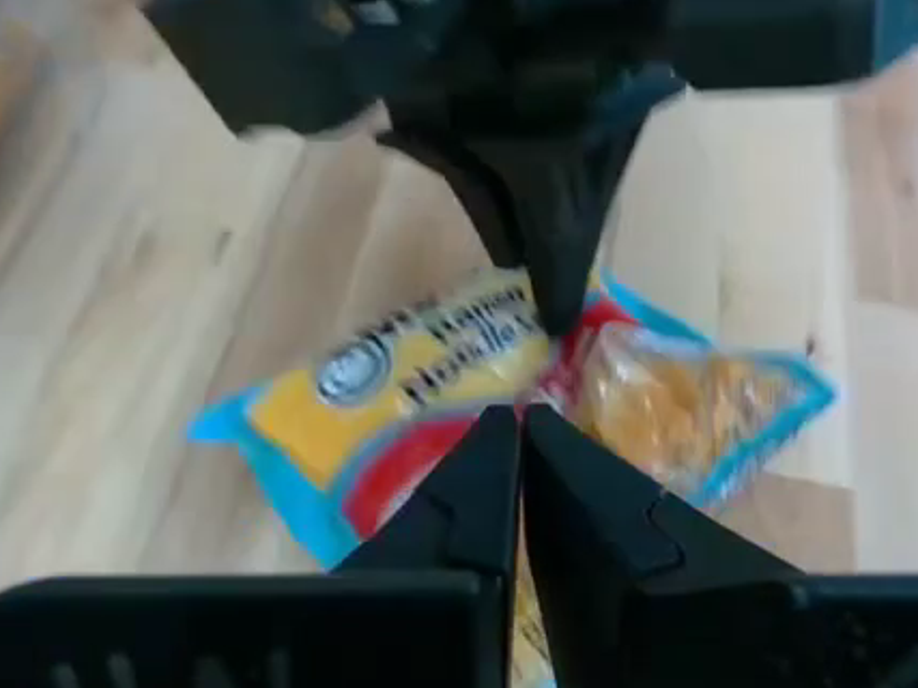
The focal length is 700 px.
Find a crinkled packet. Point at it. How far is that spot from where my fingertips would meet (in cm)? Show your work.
Where the fingertips would meet: at (516, 439), depth ≈ 11.0 cm
Crinkled packet: at (342, 431), depth ≈ 17.1 cm
Ahead = object depth − fingertip depth = 17.1 − 11.0 = 6.1 cm
Right of the fingertips ≈ -3.7 cm
Down from the fingertips ≈ 0.9 cm
Straight-line distance = √(ahead² + right² + down²) = √(6.1² + (-3.7)² + 0.9²) = 7.2 cm
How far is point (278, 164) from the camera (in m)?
0.269
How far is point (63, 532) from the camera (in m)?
0.201
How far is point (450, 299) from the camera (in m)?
0.203
